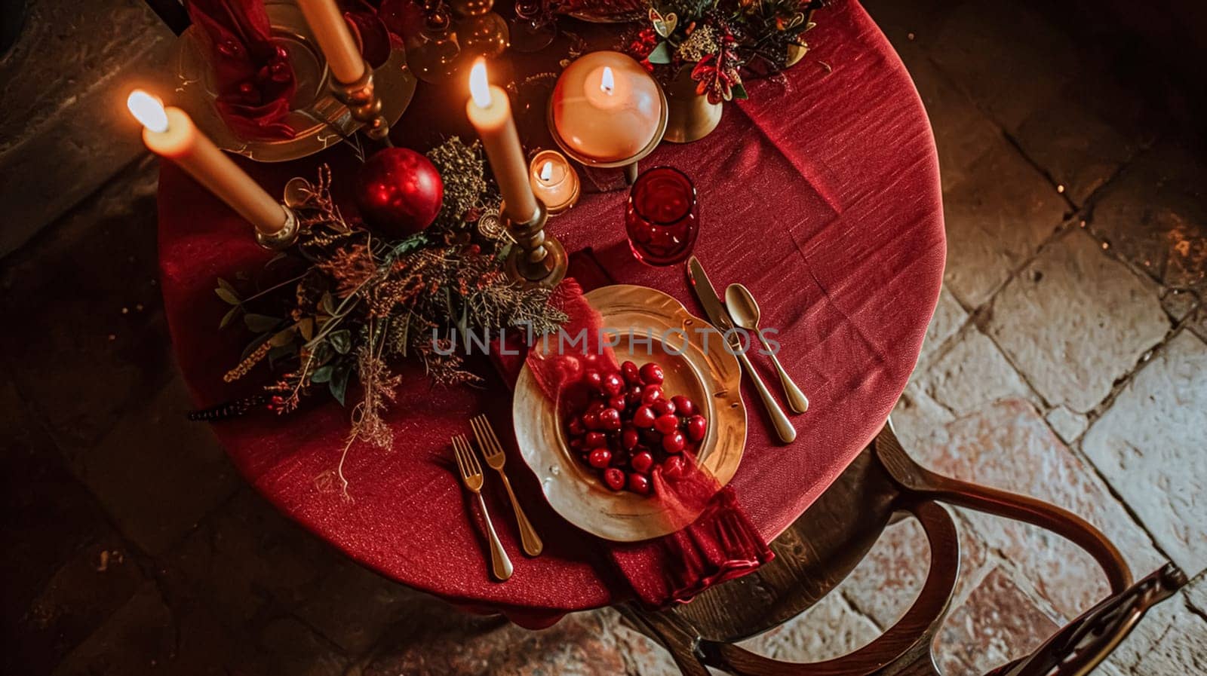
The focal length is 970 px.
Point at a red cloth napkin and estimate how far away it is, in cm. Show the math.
Position in the image: (683, 494)
Opposite edges: (555, 292), (712, 583)
Size in pixels = √((712 − 555)² + (583 − 292)²) = 331 px
Actual size ≈ 36.2 cm
Depth = focal length × actual size ÷ size in pixels = 970 × 36.2 ÷ 331 = 106.1 cm
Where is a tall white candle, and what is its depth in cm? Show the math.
Position in the image: (500, 142)
Opposite edges: (474, 62), (525, 221)
Size in pixels = √((525 − 474)² + (221 − 62)²) = 167 px
Actual size ≈ 15.0 cm
Depth = focal length × actual size ÷ size in pixels = 970 × 15.0 ÷ 167 = 87.1 cm
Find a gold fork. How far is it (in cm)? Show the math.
Position in the image: (476, 488)
Opposite edges: (458, 435), (506, 579)
Size in pixels = √((506 − 458)² + (579 − 435)²) = 152 px
Actual size ≈ 17.0 cm
Depth = focal length × actual size ÷ size in pixels = 970 × 17.0 ÷ 152 = 108.5 cm
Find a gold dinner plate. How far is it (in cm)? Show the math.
Position in the image: (681, 376)
Opposite edges: (565, 518), (700, 321)
Size in pixels = √((700 − 565)² + (518 − 321)²) = 239 px
Actual size ≈ 26.9 cm
Depth = focal length × actual size ÷ size in pixels = 970 × 26.9 ÷ 239 = 109.2 cm
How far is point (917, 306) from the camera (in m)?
1.17
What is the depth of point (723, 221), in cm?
118.4
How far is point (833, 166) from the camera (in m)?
1.21
